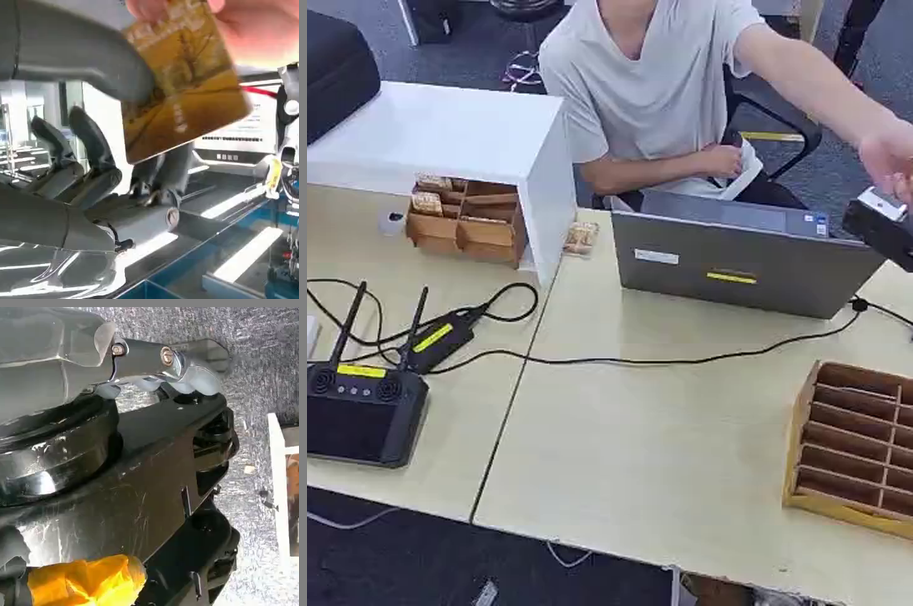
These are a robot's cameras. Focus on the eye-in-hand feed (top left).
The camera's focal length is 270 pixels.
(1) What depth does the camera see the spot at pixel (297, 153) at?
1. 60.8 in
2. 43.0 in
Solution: 1
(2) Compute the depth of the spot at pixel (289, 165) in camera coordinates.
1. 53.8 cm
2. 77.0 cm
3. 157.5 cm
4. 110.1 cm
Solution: 3
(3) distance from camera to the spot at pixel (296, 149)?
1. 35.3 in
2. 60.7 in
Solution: 2
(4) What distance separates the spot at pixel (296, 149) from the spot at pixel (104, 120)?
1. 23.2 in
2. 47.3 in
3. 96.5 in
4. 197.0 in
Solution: 3
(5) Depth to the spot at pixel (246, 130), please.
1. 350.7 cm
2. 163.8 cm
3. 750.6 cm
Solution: 3
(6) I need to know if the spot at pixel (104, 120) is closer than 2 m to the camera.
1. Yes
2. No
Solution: 2
